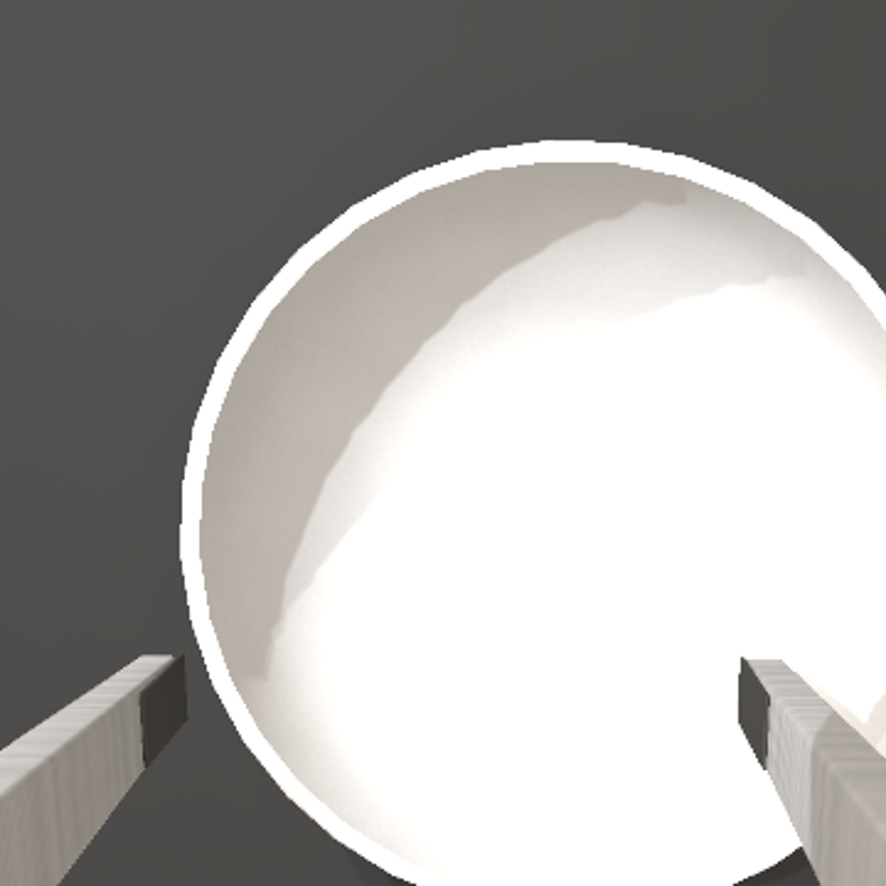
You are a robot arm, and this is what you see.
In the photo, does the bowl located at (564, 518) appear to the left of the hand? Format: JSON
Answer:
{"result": false}
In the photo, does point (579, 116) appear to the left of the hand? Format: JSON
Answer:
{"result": false}
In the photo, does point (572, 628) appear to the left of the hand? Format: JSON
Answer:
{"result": false}
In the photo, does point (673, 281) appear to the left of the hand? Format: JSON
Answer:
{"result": false}
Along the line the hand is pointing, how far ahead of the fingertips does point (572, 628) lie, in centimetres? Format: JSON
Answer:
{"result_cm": 2.8}
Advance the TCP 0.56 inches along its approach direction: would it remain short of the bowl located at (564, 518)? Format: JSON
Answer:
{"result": true}
